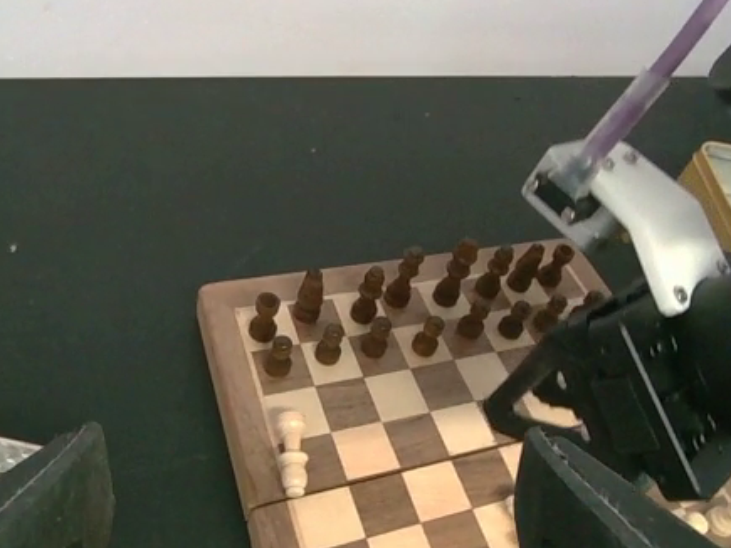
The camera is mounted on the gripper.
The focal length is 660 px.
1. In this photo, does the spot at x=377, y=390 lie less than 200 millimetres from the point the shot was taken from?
No
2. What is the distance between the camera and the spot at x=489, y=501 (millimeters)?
363
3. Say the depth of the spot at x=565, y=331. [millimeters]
253
